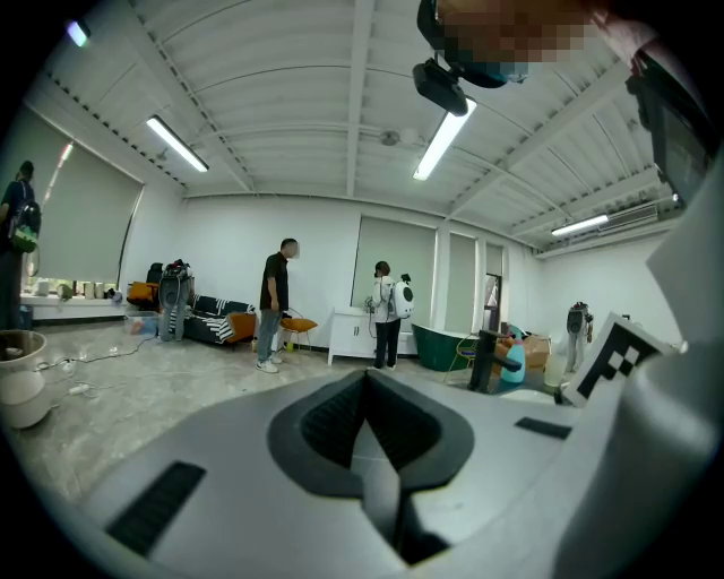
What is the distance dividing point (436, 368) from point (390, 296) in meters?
1.314

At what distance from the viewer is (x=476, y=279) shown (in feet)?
10.156

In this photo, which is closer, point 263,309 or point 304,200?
point 263,309

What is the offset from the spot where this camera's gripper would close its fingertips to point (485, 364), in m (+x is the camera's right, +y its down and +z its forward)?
(0.322, 0.153, 0.269)

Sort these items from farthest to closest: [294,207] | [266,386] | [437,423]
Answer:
1. [294,207]
2. [266,386]
3. [437,423]

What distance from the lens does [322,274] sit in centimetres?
275.5

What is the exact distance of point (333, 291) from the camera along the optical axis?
275.9cm

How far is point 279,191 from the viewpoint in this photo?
8.425ft

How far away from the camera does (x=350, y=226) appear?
285.7 cm

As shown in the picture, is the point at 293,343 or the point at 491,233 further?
the point at 491,233

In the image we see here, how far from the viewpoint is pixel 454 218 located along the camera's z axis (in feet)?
9.389

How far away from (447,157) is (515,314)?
3543mm

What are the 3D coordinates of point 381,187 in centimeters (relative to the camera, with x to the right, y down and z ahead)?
(30.6, -166.8, 255.7)

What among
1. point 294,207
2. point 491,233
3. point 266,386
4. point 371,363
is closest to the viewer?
point 266,386

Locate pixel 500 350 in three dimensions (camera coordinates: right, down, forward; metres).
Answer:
(2.106, 0.949, 2.116)

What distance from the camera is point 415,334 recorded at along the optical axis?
2514 millimetres

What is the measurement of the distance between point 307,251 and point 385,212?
1.560 m

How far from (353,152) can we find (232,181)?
8.243 feet

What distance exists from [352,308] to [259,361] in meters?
1.551

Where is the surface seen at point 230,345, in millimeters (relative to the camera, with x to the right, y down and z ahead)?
(-1994, 861, 2111)

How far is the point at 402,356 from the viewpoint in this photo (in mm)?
2685

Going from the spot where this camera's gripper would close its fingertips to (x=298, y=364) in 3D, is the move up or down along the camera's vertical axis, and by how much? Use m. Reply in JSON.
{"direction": "down", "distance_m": 0.932}

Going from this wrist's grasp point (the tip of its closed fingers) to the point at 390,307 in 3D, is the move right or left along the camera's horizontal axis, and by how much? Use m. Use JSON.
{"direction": "right", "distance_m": 0.320}

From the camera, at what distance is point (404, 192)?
8.653 ft

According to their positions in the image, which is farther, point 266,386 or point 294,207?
point 294,207

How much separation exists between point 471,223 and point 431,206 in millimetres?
891

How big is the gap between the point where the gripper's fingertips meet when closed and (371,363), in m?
2.447
